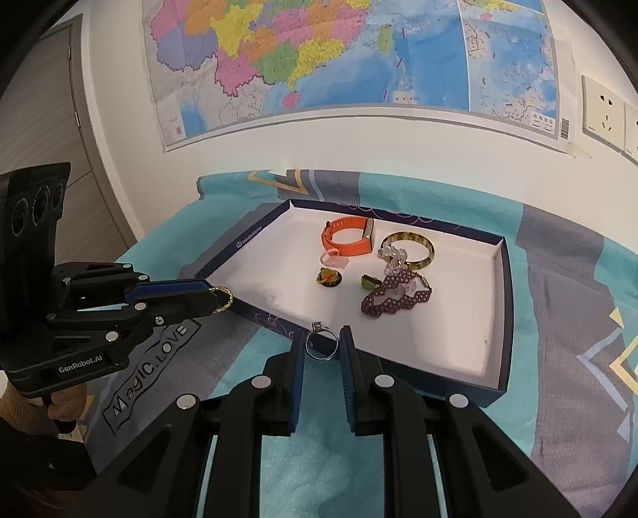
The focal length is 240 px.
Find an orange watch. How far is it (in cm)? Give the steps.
Position in the image: (362, 247)
Endpoints: (321, 236), (373, 236)
Span in the image = 373 - 321 = 52 px
Real span ~ 6.1 cm
Distance from the camera = focal length * real span / span in the image = 240 * 6.1 / 52 = 28.2 cm
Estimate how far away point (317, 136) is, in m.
0.360
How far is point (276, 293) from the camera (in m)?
0.248
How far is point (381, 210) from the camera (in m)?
0.288
